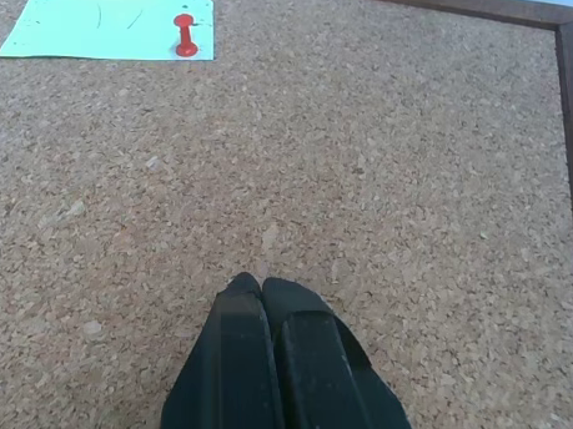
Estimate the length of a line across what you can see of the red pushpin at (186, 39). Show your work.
True size ≈ 1.4 cm
Edges: (185, 14), (187, 57)
Size in the image = √((187 - 185)² + (57 - 14)²) = 43 px
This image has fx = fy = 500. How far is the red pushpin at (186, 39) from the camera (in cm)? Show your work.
Depth = focal length × true size / size in the image = 500 × 1.4 / 43 = 16.3 cm
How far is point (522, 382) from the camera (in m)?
0.097
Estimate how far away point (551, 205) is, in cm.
12.8
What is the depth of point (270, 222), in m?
0.123
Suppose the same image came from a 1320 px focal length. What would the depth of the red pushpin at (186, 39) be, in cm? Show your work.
Depth = focal length × true size / size in the image = 1320 × 1.4 / 43 = 43.0 cm
